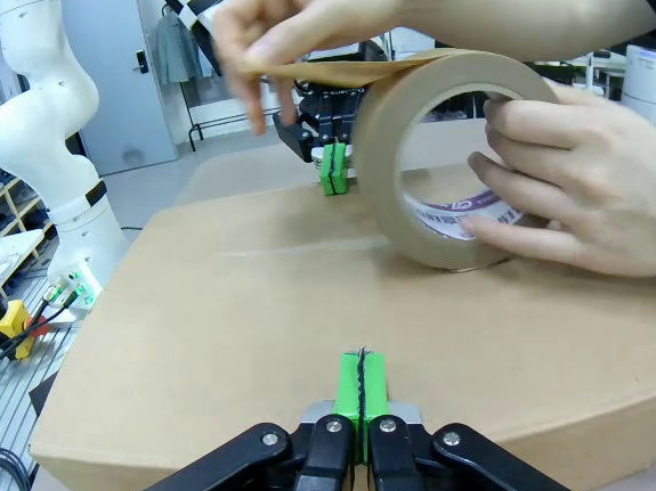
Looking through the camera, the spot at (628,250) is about 6.3 inches away.
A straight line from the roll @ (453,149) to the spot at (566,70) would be 90.3 inches long.
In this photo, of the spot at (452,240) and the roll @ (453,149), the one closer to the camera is the spot at (452,240).
